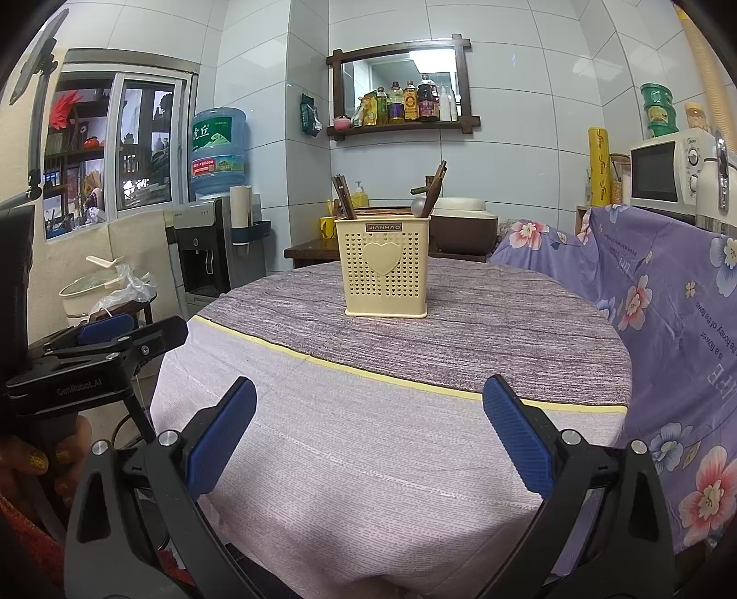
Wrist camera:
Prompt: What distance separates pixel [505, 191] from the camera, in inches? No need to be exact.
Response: 46 inches, roughly.

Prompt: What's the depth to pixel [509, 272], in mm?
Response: 649 millimetres or so.

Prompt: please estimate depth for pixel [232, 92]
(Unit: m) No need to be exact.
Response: The camera is 1.04 metres from pixel [232, 92].

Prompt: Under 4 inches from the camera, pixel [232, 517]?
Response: no

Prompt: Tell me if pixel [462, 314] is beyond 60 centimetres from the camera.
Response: no

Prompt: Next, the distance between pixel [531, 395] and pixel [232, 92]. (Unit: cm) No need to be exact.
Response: About 164 centimetres, straight-line.

